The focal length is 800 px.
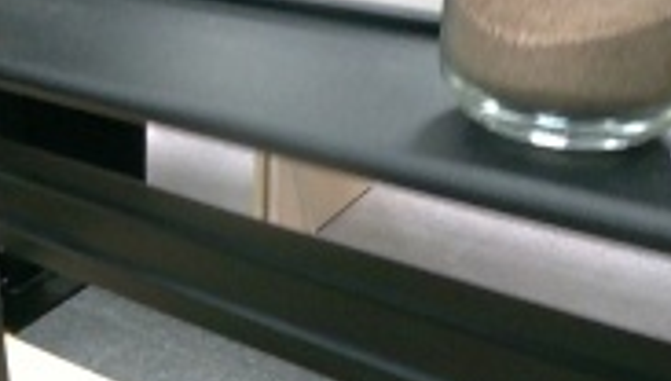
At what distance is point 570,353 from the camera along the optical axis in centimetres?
23.2

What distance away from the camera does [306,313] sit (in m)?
0.272

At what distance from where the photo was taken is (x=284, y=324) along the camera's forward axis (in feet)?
0.913

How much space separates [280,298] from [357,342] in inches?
1.18

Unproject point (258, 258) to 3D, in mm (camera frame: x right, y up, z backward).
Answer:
(-27, -23, -274)

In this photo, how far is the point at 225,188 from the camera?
2100mm

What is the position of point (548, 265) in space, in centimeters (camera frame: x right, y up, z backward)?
(47.8, -16.6, -186.2)

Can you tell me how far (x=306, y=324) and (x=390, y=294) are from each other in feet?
0.119

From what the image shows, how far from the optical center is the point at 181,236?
0.288 metres

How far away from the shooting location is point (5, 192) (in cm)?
33.0

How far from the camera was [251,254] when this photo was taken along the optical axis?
0.275 metres

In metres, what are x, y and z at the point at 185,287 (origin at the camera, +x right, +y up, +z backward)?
(-0.056, -0.036, -0.298)

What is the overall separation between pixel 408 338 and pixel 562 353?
0.047 meters

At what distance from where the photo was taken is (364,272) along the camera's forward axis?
258 mm

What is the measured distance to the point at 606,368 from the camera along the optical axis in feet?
0.748
